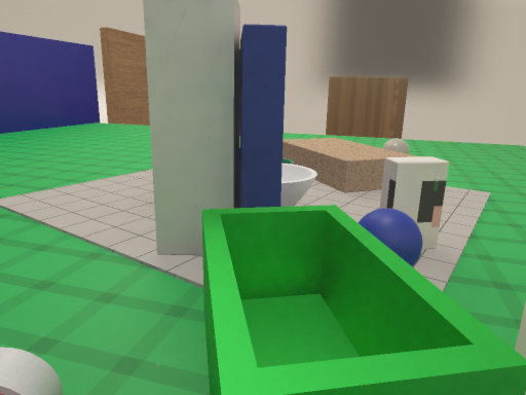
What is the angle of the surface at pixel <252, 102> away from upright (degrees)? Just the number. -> 0
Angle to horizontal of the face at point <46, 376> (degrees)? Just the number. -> 61
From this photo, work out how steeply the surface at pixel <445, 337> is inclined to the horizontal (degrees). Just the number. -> 90
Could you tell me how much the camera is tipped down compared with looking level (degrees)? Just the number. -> 16
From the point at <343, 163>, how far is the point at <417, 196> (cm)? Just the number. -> 15.8
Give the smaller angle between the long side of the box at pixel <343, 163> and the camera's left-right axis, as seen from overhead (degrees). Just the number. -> 67
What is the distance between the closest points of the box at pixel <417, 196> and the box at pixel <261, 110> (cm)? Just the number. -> 7.7
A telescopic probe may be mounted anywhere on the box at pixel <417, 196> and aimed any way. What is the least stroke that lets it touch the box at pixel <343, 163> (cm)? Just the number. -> 13.4
